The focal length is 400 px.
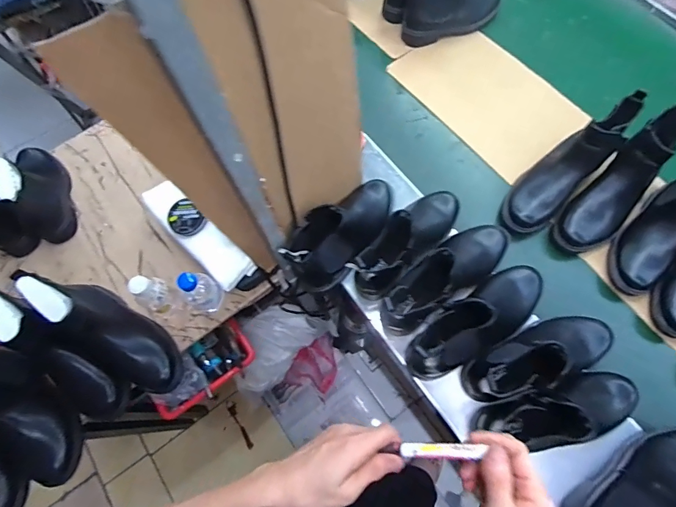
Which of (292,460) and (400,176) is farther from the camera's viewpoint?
(400,176)

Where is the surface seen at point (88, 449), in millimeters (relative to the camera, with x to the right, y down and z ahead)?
(-857, 672, 1403)

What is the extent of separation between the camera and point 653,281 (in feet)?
2.296

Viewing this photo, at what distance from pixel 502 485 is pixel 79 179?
1.026 metres

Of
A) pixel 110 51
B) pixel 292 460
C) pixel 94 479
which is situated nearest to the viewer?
pixel 110 51

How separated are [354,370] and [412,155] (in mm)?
893

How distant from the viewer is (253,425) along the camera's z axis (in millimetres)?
1414

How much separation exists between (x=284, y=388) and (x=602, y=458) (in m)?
1.027

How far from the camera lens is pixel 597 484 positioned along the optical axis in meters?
0.565

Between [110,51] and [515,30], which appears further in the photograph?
[515,30]

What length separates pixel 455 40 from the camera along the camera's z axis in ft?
3.181

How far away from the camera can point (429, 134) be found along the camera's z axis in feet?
2.854

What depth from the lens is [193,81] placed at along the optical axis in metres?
0.307

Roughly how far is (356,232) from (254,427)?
1.012 meters

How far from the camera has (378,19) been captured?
1.020 metres

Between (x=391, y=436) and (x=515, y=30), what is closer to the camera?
(x=391, y=436)

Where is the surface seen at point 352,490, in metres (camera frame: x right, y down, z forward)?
(0.012, 0.208, 0.354)

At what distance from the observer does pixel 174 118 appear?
1.269 feet

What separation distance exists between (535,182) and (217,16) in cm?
65.4

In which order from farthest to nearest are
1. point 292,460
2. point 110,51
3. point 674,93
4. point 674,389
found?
1. point 674,93
2. point 674,389
3. point 292,460
4. point 110,51

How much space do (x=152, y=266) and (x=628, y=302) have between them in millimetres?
927

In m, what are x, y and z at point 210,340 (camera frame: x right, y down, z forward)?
(-0.268, 0.184, 0.856)

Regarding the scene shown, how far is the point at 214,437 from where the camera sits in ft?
4.692
